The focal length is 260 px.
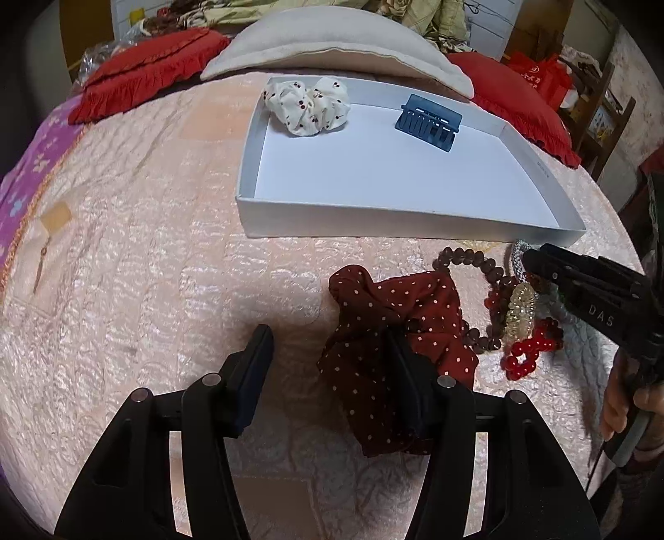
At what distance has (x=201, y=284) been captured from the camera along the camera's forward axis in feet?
0.433

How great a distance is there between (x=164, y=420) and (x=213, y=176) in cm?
17.0

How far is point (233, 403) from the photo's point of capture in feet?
0.227

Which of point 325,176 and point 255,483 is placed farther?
point 325,176

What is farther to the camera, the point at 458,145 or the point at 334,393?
the point at 458,145

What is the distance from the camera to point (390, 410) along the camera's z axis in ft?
0.293

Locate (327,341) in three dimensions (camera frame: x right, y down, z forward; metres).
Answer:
(-0.001, 0.032, 0.115)

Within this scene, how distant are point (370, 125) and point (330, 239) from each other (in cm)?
15.5

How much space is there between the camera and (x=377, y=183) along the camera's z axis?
183mm

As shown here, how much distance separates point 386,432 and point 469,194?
20.1cm

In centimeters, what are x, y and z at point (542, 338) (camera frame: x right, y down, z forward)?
(15.4, 4.8, 13.2)

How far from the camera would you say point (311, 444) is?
0.100 m

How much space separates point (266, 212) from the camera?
13.1 centimetres

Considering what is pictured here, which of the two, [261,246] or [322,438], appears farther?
[261,246]

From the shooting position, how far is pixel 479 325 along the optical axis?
13.9cm

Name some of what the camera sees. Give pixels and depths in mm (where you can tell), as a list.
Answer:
- white spotted scrunchie (306, 103): 180 mm
- white tray (406, 219): 143 mm
- cream cushion (332, 45)
- dark red dotted scrunchie (398, 315): 110 mm
- purple cloth (29, 166)

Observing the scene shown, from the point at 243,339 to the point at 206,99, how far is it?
288mm

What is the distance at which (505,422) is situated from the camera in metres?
0.054
